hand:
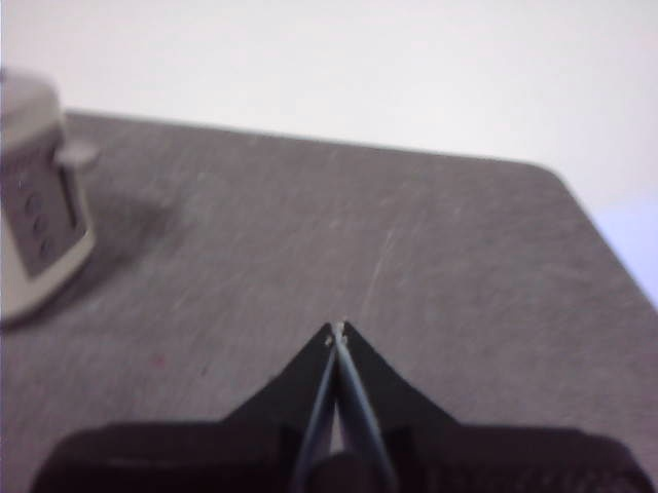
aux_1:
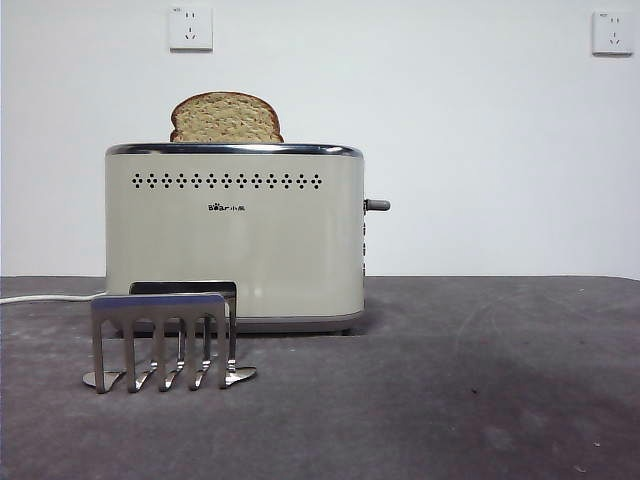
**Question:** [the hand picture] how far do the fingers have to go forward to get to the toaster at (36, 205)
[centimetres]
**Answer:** The approach depth from the fingertips to the toaster at (36, 205) is about 24.1 cm.

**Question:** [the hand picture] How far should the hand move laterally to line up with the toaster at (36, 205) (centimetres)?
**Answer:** Laterally, the toaster at (36, 205) lies away from the gripper tips by 23.1 cm to the left.

